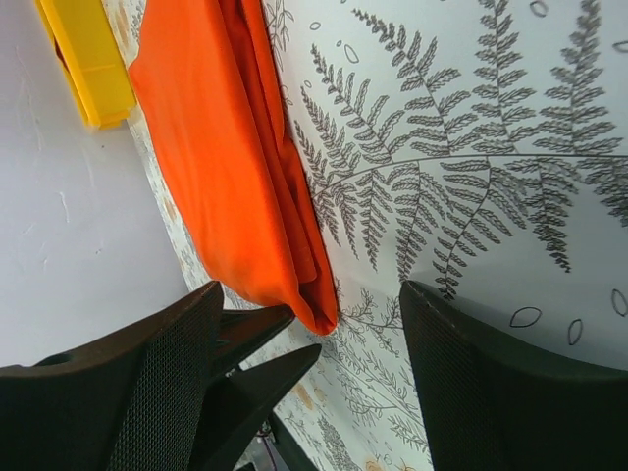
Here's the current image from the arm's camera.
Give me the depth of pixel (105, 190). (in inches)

27.7 in

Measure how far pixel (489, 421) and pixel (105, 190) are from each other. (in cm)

76.6 cm

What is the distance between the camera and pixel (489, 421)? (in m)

0.075 m

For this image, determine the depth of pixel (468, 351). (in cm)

8.5 cm

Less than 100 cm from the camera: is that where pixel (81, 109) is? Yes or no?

Yes

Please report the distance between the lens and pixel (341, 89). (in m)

0.140 m

